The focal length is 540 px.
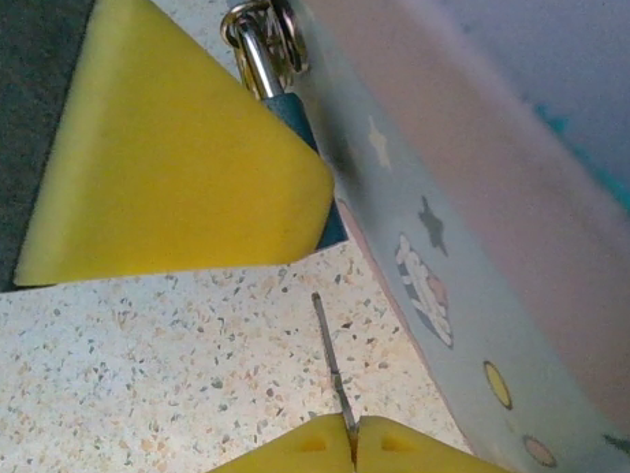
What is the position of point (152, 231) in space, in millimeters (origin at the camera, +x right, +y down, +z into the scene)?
(-19, -1, 63)

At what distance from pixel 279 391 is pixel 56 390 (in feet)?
0.33

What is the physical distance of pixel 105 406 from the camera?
7.64 inches

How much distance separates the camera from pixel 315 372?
6.30 inches

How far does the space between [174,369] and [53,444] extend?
0.06m

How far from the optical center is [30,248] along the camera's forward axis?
57 millimetres

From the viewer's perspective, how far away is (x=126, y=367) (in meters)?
0.20

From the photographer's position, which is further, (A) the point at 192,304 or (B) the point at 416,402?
(A) the point at 192,304

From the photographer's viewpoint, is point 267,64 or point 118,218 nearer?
point 118,218

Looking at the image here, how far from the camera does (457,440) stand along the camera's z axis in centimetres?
13.3

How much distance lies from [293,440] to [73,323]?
166mm

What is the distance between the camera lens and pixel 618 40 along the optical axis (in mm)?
33

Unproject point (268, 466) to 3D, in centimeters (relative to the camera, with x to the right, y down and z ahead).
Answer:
(-0.6, 3.2, 7.3)

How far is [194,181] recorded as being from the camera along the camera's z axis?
0.212 ft

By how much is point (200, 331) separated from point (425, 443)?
12.2 cm

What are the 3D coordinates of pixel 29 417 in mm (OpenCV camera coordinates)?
(-110, 70, 211)

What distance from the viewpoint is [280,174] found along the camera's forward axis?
73 mm

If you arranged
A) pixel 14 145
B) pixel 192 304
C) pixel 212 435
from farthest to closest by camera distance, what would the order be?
pixel 192 304 → pixel 212 435 → pixel 14 145

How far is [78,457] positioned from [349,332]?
11.1cm

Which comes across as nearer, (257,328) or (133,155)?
(133,155)

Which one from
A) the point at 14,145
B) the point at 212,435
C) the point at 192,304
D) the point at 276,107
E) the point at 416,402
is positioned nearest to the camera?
the point at 14,145

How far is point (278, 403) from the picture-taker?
6.39 inches

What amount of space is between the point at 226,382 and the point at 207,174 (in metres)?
0.12
